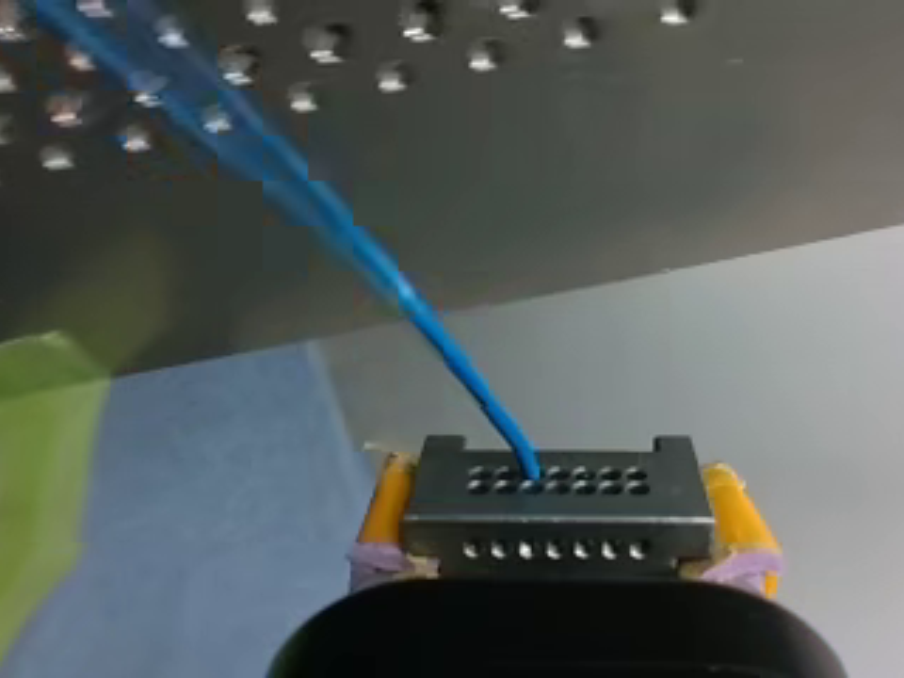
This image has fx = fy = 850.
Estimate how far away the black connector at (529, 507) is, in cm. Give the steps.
Real size ≈ 4.5 cm
Opposite edges: (405, 507), (710, 507)
Size in the image = 710 - 405 = 305 px
Depth = focal length × real size / size in the image = 850 × 4.5 / 305 = 12.5 cm
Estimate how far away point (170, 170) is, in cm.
19.7
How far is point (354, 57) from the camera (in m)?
0.178
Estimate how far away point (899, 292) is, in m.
0.238
